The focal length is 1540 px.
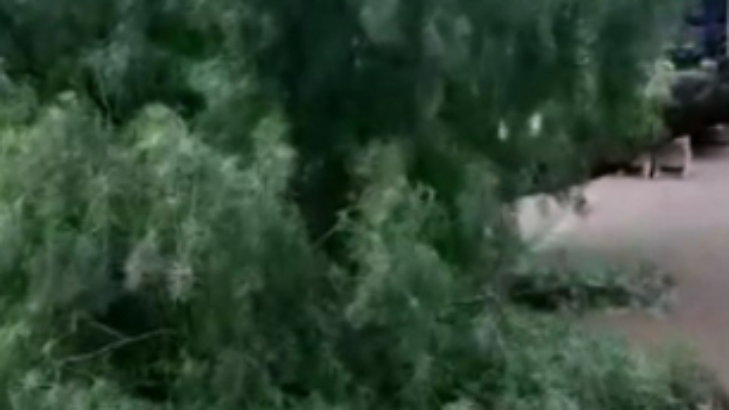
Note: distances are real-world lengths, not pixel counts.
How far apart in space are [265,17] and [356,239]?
3.60ft

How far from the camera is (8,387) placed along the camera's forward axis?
5870mm

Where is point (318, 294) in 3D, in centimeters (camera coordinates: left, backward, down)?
(18, -620, 36)

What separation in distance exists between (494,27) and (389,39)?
2.57 feet

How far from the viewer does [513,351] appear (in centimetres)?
632

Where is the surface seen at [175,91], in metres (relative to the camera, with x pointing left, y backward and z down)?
(0.82, -6.67, -0.49)

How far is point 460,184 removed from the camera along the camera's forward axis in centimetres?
686

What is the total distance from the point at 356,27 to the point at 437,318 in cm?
137

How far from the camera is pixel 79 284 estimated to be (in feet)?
18.9

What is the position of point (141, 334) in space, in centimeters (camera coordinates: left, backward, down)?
(88, -613, 51)

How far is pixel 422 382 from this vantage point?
19.6ft

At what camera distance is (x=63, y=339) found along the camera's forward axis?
5.95 m

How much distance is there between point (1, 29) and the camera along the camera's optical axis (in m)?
6.72

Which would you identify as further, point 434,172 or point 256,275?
point 434,172

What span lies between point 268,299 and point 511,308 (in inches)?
76.2

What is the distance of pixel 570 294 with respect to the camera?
918 centimetres

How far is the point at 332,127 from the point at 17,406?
196 centimetres

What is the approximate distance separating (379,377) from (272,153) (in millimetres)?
971

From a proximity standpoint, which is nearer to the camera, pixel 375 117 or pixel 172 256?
pixel 172 256

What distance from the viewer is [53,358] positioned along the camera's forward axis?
594cm

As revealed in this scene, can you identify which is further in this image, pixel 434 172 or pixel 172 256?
pixel 434 172
